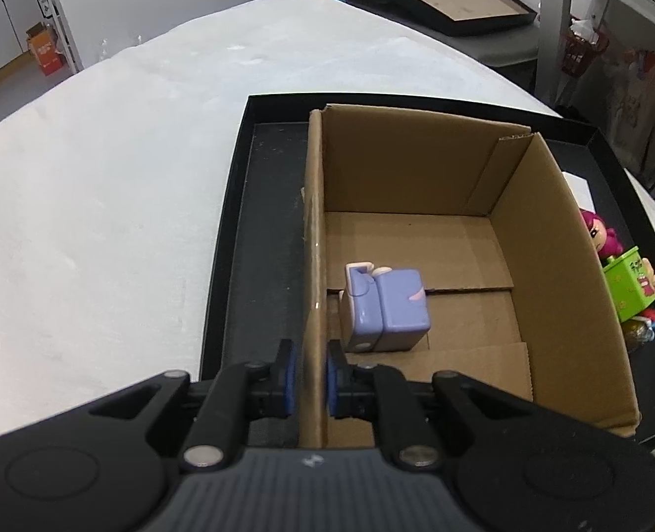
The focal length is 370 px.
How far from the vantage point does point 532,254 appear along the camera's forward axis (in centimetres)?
21.6

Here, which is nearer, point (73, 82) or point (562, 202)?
point (562, 202)

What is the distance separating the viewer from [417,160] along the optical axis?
0.751ft

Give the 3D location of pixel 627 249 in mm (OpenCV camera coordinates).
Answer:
(308, -15, 284)

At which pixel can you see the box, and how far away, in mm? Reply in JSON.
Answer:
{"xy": [416, 169], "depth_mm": 234}

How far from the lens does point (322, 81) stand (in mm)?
403

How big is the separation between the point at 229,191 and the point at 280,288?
8.3 cm

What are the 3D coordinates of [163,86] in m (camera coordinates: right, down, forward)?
(-0.212, -0.234, 0.405)

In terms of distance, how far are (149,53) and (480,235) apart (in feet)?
1.787

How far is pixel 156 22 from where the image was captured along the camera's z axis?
1134mm

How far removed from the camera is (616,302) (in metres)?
0.228

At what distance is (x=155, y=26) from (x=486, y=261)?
60.89 inches

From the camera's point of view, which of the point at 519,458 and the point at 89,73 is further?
the point at 89,73

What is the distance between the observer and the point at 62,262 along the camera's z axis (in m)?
0.262

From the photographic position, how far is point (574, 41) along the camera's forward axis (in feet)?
1.483

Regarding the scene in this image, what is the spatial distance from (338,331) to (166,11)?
154.8 centimetres

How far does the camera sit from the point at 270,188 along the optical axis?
0.978 feet

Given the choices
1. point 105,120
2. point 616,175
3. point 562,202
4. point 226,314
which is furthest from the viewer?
point 105,120
